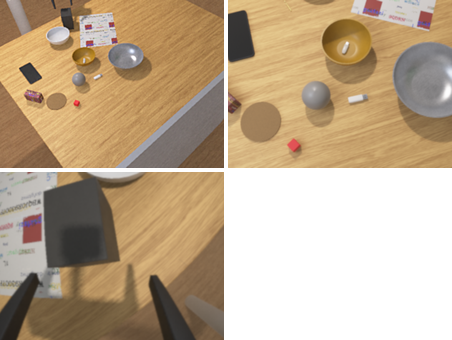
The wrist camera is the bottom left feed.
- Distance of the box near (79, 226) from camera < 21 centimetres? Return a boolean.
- true
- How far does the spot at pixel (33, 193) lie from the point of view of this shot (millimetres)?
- Somewhere near 264 millimetres.
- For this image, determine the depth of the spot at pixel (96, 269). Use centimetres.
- 23.7 centimetres from the camera.
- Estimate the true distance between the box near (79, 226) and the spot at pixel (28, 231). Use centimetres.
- About 17.0 centimetres.
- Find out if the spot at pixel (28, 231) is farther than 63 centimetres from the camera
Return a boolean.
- false
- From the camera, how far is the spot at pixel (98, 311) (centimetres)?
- I'd estimate 23.4 centimetres.
